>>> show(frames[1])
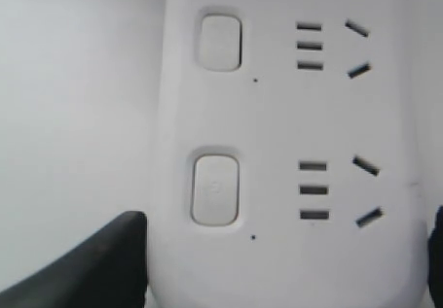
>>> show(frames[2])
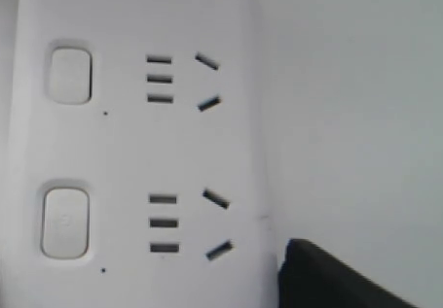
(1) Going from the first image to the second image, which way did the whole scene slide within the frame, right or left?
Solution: left
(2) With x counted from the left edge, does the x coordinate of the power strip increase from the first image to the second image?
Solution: no
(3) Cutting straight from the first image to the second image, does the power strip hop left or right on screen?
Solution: left
